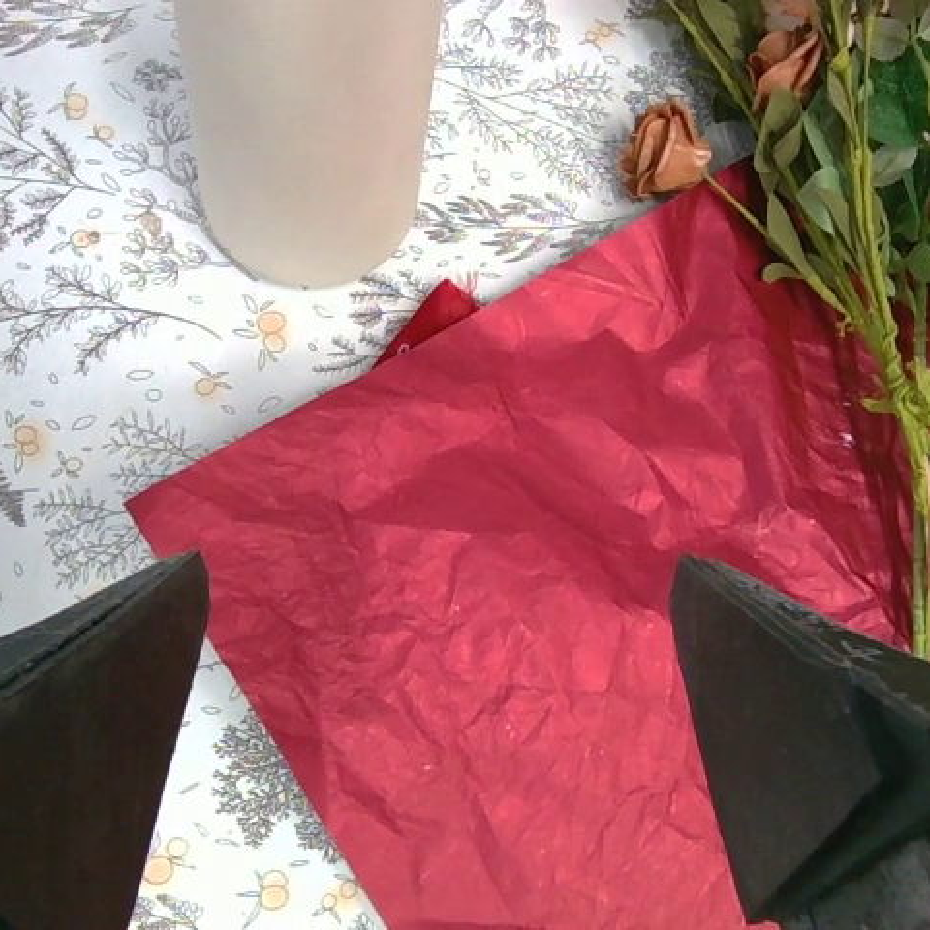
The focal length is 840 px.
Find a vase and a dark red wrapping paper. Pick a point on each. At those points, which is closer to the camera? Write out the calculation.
Vase: pixel (305, 68), depth ≈ 24.9 cm
Dark red wrapping paper: pixel (442, 531), depth ≈ 36.4 cm
Comparison: 24.9 < 36.4
Closer: vase
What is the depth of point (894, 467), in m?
0.413
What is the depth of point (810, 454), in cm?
40.9
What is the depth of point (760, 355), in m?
0.407
